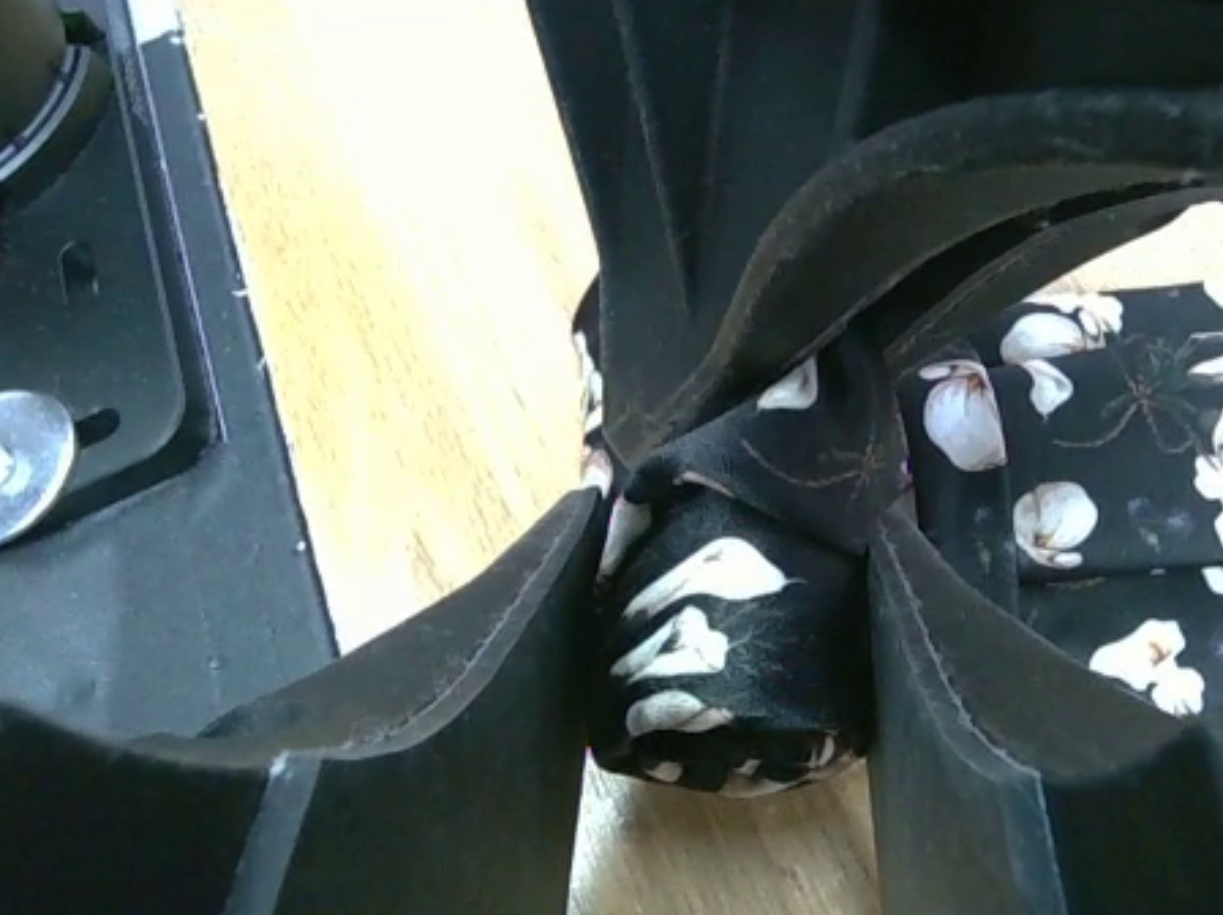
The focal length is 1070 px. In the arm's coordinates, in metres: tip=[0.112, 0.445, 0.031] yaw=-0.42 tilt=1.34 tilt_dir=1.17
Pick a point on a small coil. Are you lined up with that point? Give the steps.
Small coil: at (731, 644)
Spot straight below the gripper: (742, 552)
Offset right in the picture: about 0.006 m
Offset up in the picture: about -0.026 m
Picture right, in the arm's axes = (cos(yaw), sin(yaw)) = (cos(-0.42), sin(-0.42)) = (0.913, -0.408)
Picture up, in the arm's axes = (-sin(yaw), cos(yaw)) = (0.408, 0.913)
Move = offset right * picture right + offset up * picture up = 0.006 * (0.913, -0.408) + (-0.026) * (0.408, 0.913) = (-0.005, -0.026) m
New position = tip + move = (0.112, 0.445) + (-0.005, -0.026) = (0.107, 0.419) m
Distance to move = sqrt((-0.005)^2 + (-0.026)^2) = 0.026 m
Lined up (within 0.02 m)? 0.026 >= 0.02, so no
